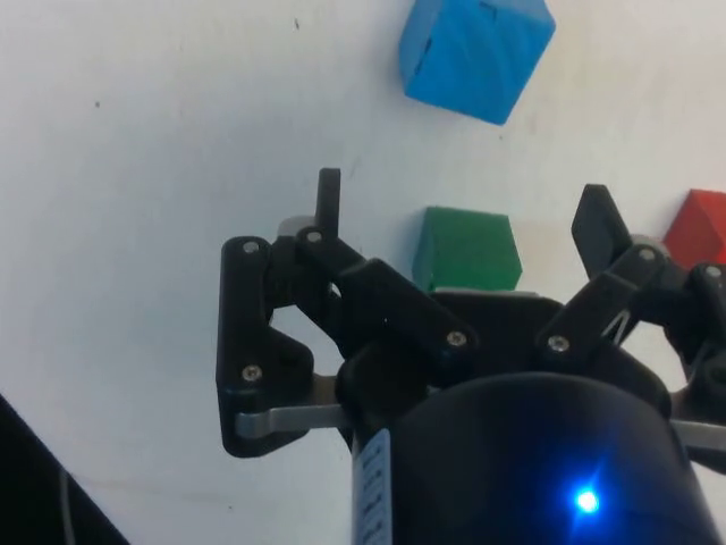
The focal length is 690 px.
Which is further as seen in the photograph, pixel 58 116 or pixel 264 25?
pixel 58 116

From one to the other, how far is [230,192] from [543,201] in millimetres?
181

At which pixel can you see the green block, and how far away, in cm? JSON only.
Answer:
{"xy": [466, 249], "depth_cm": 38.1}

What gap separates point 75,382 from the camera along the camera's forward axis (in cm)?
51.2

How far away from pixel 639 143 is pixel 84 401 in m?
0.43

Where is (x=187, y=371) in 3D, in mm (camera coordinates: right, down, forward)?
(-130, 64, 505)

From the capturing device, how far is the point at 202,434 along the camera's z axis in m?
0.56

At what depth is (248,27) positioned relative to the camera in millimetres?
332

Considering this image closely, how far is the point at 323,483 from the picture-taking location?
613mm

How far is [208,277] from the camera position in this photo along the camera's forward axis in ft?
1.45

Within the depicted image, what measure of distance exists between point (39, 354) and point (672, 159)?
431 millimetres

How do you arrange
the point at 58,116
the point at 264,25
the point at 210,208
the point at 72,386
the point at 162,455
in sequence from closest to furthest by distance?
the point at 264,25 < the point at 58,116 < the point at 210,208 < the point at 72,386 < the point at 162,455

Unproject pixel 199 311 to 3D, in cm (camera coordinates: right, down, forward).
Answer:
(-11.1, 1.8, 46.2)

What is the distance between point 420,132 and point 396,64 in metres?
0.04

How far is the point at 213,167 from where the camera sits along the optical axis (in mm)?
385

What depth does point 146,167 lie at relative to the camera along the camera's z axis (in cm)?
38.5

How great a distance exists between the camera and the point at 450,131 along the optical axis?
0.37 metres

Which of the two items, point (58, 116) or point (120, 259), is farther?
point (120, 259)
